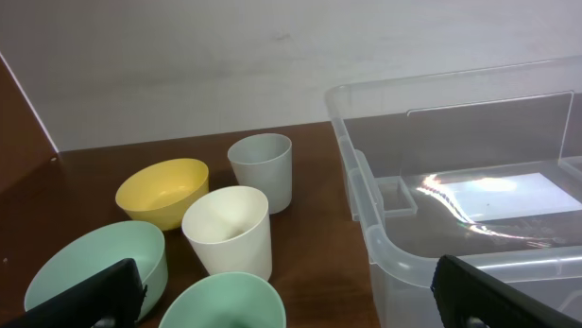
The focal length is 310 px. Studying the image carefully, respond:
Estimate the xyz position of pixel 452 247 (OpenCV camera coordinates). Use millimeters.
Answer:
(160, 83, 302)

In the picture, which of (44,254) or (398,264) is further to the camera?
(44,254)

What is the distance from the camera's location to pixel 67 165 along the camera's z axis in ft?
1.960

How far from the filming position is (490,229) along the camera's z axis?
0.315 meters

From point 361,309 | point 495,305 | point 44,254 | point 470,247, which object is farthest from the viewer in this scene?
point 44,254

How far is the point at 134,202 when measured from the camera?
41.0cm

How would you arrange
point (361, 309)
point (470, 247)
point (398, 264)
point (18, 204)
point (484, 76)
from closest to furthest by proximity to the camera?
point (398, 264), point (361, 309), point (470, 247), point (484, 76), point (18, 204)

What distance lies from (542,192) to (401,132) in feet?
0.577

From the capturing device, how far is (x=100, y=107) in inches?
24.22

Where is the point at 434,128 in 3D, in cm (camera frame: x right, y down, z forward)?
(17.0, -4.3, 36.4)

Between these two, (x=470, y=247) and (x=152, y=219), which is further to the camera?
(x=152, y=219)

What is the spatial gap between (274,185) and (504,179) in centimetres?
28.8

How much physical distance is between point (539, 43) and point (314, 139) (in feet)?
1.436

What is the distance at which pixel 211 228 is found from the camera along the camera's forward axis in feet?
0.975

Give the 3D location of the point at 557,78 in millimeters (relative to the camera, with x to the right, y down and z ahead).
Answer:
(294, -94, 335)

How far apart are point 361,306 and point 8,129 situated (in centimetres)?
68.6

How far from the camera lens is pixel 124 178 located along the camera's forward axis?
52.4 cm

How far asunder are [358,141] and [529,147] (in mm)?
219

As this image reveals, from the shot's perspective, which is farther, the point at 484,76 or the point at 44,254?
the point at 44,254

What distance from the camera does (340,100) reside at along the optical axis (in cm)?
34.1

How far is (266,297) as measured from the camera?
0.195 metres

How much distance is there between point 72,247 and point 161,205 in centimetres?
12.9

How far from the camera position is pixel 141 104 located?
0.611m
